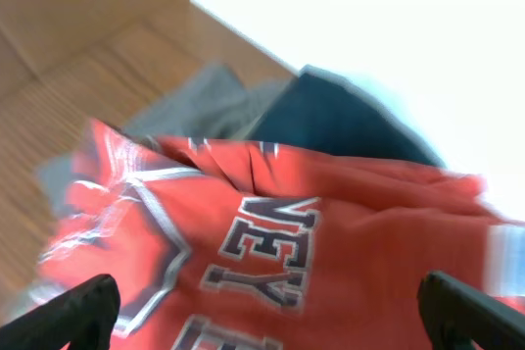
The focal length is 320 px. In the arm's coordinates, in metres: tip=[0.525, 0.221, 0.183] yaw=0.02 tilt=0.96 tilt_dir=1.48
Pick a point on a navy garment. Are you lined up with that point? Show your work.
Navy garment: at (318, 119)
Going straight down, the gripper lands at: (248, 310)
Offset right in the image ~ 0.059 m
Offset up in the image ~ 0.160 m
Image right, in the arm's axes = (cos(yaw), sin(yaw)) = (cos(0.02), sin(0.02)) = (1.000, 0.020)
Image up, in the arm's axes = (-sin(yaw), cos(yaw)) = (-0.020, 1.000)
Move = offset right * image right + offset up * image up = 0.059 * (1.000, 0.020) + 0.160 * (-0.020, 1.000) = (0.056, 0.161) m
Target = tip + move = (0.525, 0.221) + (0.056, 0.161) = (0.581, 0.382) m
Distance to move = sqrt(0.056**2 + 0.161**2) = 0.170 m
Lined up (within 0.02 m)? 0.170 >= 0.02, so no
